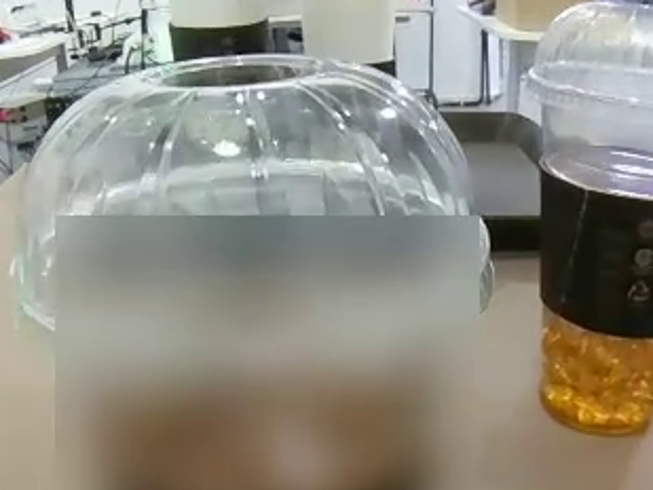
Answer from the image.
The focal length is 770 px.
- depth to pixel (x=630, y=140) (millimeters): 255
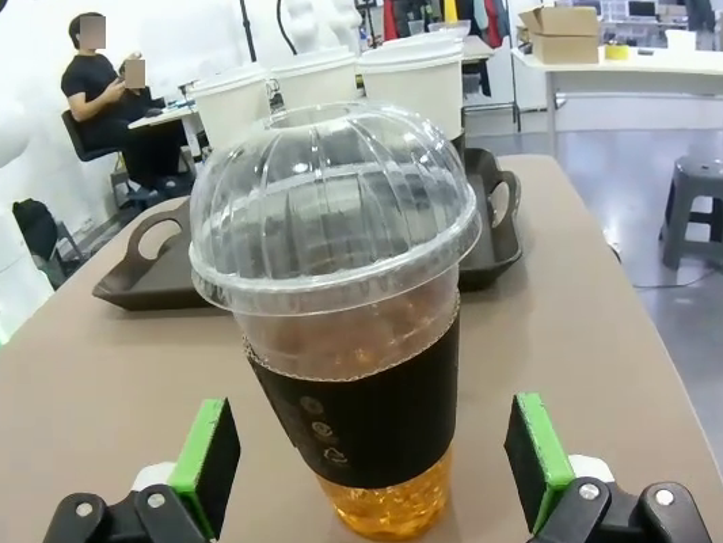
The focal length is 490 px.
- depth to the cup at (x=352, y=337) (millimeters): 130
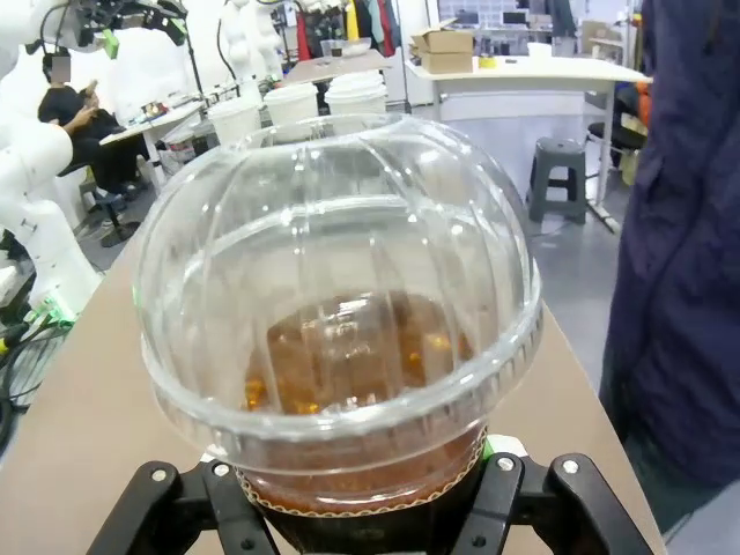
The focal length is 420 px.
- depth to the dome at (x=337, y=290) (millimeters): 79
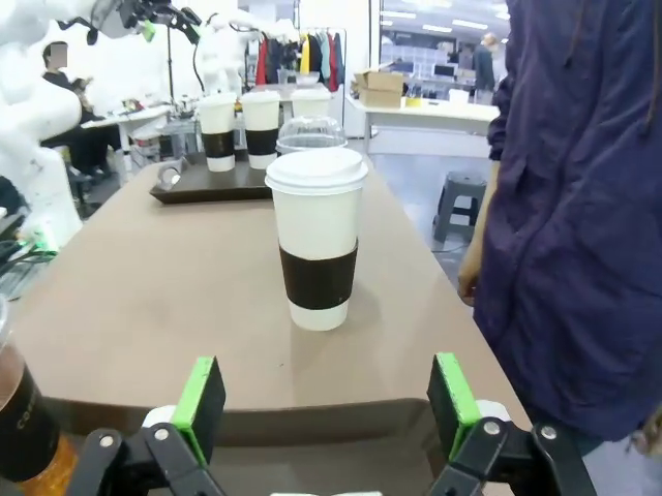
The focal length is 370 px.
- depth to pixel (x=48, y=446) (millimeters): 166
